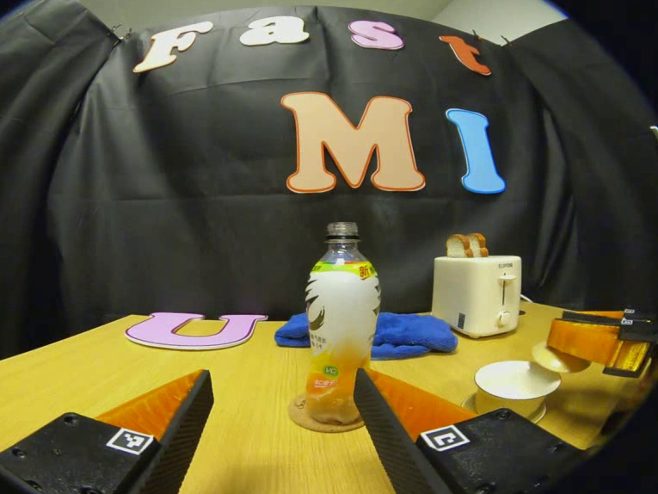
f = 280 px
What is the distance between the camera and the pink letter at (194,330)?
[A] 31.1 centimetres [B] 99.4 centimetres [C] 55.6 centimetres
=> C
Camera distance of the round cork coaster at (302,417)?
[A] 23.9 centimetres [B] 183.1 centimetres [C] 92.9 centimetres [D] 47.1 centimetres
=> A
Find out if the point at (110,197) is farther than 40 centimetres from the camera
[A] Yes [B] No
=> A
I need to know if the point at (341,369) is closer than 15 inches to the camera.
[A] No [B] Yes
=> B
